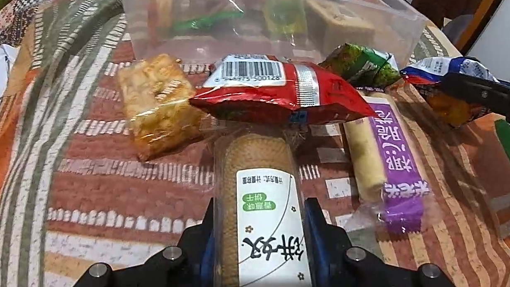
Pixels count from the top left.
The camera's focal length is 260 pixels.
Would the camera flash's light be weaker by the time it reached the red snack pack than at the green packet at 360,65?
no
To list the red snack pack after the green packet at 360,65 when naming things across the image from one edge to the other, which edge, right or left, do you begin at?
right
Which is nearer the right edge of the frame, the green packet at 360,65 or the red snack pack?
the green packet
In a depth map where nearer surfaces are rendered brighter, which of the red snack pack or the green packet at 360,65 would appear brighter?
the red snack pack
